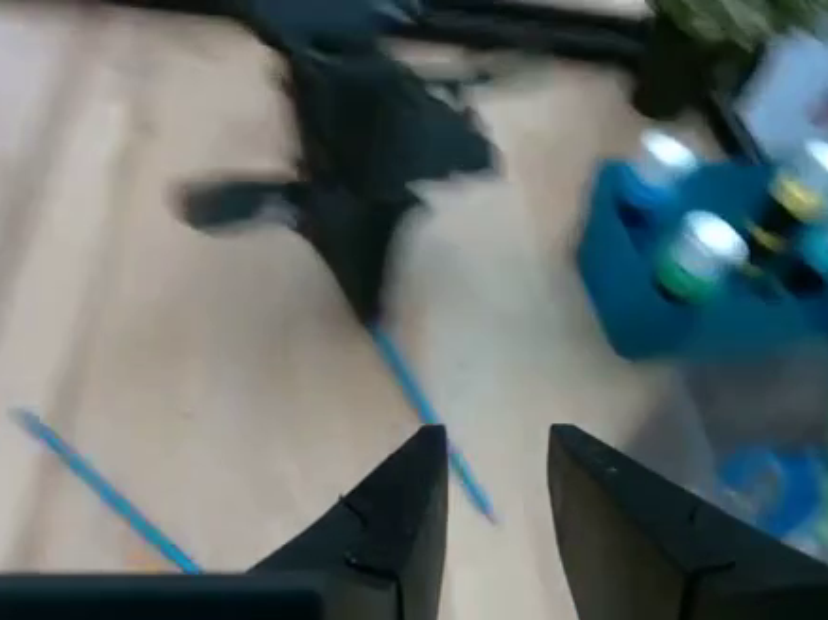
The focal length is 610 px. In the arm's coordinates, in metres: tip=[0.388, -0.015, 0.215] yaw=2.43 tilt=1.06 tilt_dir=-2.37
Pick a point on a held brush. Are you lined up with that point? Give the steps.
Held brush: pixel (424, 409)
Spot straight below the gripper: below the image
Error right in the image ≈ 0.012 m
Error up in the image ≈ 0.139 m
Image right, in the arm's axes = (cos(yaw), sin(yaw)) = (cos(2.43), sin(2.43)) = (-0.757, 0.653)
Image up, in the arm's axes = (-sin(yaw), cos(yaw)) = (-0.653, -0.757)
Move = error right · image right + error up · image up = 0.012 · (-0.757, 0.653) + 0.139 · (-0.653, -0.757) = (-0.100, -0.097) m
New position = tip + move = (0.388, -0.015) + (-0.100, -0.097) = (0.288, -0.112) m
Length of the move = √((-0.100)² + (-0.097)²) = 0.139 m
Lined up (within 0.02 m)? 0.139 ≥ 0.02, so no
